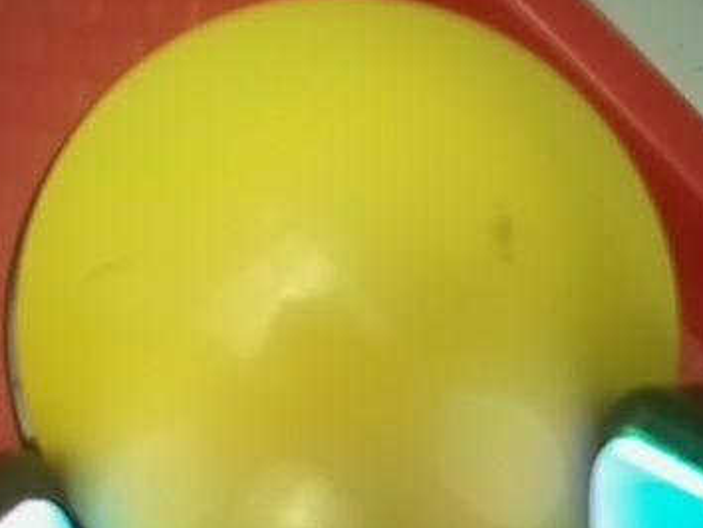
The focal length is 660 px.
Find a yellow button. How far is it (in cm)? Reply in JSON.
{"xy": [346, 278], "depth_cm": 6.1}
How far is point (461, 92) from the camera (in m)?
0.07
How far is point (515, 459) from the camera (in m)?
0.06
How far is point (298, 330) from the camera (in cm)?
6.1
